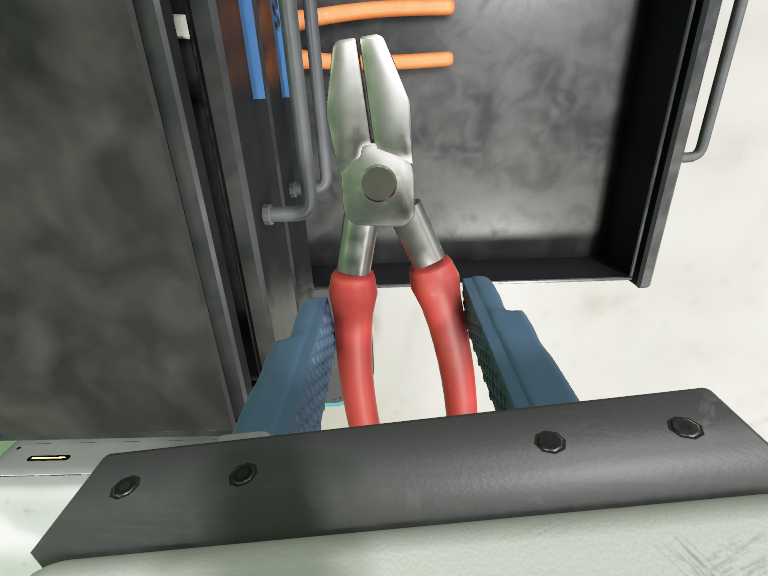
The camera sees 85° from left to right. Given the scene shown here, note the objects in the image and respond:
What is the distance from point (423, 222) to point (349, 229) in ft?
0.08

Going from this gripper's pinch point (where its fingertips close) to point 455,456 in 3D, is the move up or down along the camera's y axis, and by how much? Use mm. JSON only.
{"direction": "down", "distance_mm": 18}

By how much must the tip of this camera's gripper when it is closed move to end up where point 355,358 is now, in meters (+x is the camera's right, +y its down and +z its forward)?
(-0.016, 0.018, -0.006)

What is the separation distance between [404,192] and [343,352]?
0.209 ft

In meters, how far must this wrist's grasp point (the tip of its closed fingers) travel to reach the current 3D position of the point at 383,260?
0.36

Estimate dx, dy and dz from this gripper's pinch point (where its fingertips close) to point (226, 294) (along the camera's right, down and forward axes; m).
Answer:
(-0.102, -0.004, 0.094)

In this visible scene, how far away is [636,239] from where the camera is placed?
439mm

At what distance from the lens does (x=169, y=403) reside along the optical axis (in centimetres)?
28.2

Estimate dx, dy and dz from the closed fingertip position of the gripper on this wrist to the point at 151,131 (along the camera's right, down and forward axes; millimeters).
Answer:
(-121, -87, 46)

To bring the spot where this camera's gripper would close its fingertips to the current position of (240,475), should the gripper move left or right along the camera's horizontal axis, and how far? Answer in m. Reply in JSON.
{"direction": "left", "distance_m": 0.029}

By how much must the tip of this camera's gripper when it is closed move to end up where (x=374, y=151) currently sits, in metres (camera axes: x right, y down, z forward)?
(-0.008, -0.050, -0.037)

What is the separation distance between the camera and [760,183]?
1125mm

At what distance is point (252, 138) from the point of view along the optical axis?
0.26 m

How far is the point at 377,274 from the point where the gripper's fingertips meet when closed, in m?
0.33

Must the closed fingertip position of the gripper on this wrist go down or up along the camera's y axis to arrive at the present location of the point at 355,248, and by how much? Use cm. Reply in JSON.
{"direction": "up", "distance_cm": 2.2}

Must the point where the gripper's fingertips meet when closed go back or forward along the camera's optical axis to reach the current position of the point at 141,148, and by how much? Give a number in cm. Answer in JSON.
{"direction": "forward", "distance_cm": 4.9}

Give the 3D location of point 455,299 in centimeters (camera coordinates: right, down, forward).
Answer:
(2.5, 0.4, 14.7)

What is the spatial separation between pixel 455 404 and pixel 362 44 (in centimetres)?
13.0

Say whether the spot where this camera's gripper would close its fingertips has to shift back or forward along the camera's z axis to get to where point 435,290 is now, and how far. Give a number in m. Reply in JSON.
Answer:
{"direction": "back", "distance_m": 0.019}

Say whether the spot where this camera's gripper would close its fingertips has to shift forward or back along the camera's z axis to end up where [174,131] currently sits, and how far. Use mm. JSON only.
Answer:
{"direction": "forward", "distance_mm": 50}
